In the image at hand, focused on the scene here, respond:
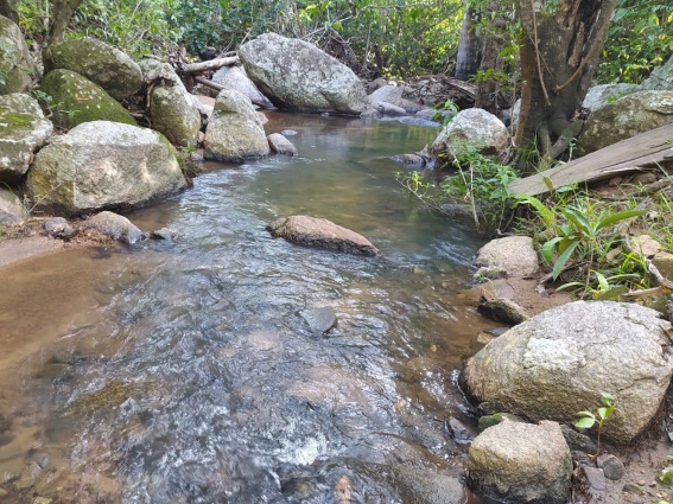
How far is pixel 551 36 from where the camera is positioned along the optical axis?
5694 millimetres

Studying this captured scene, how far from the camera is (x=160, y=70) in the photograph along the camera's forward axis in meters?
7.45

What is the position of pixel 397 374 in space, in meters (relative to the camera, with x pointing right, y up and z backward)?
(0.39, -0.80, -3.15)

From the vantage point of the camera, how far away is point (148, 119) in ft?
23.9

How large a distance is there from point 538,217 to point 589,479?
3.41 meters

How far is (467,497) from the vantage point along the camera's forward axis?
7.48ft

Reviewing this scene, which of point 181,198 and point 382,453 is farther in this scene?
point 181,198

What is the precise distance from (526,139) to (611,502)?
193 inches

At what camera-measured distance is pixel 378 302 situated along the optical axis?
13.2ft

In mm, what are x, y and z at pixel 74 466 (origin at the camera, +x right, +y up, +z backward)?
(-1228, -1005, -2144)

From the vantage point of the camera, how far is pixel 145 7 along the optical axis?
33.1 ft

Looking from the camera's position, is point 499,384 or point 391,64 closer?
point 499,384

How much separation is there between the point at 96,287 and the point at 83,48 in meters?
4.46

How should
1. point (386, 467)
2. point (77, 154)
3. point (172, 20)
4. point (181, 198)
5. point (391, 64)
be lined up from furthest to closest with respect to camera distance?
point (391, 64), point (172, 20), point (181, 198), point (77, 154), point (386, 467)

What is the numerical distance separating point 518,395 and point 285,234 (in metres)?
3.05

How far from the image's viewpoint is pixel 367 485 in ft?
7.56

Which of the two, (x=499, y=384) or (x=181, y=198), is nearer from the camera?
(x=499, y=384)

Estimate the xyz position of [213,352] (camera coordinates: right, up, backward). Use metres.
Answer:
(-0.83, -0.67, -3.12)

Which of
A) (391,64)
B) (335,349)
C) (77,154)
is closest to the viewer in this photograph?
(335,349)

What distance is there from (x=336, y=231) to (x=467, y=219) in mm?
2052

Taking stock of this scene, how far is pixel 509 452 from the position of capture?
2248 millimetres

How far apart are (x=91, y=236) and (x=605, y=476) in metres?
4.46

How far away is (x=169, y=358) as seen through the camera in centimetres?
300
